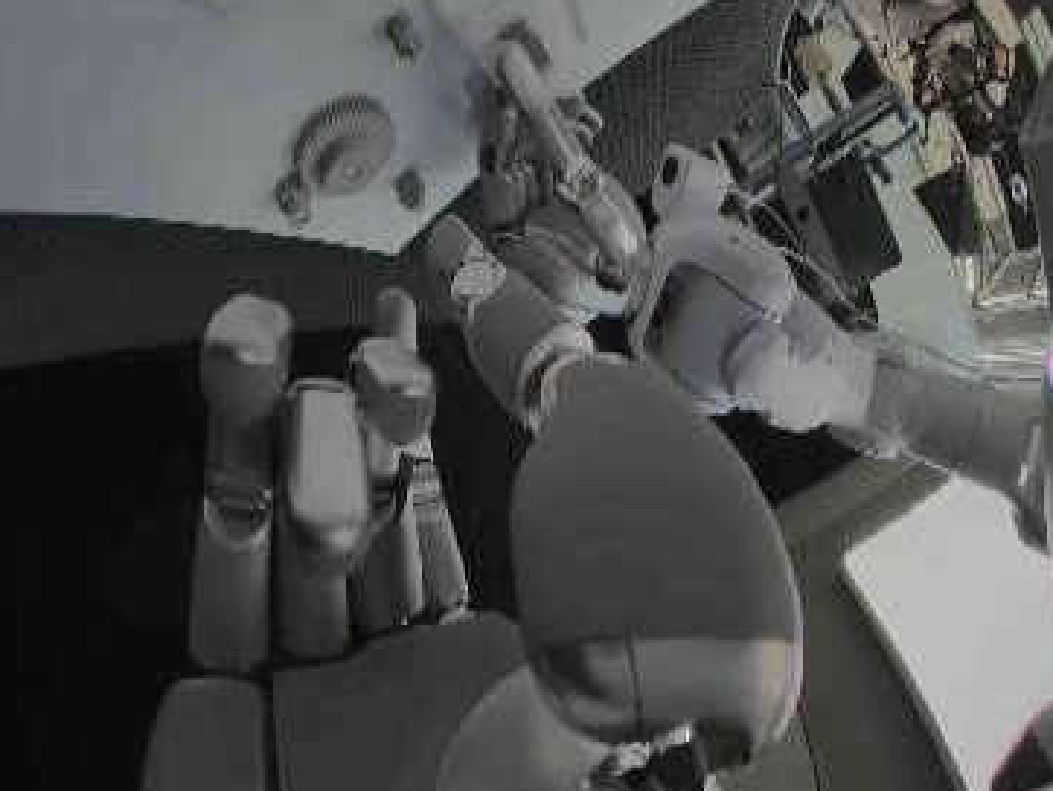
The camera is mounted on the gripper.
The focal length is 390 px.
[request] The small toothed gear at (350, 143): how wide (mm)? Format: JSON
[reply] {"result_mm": 53}
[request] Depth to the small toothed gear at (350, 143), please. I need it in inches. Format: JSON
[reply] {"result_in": 7.5}
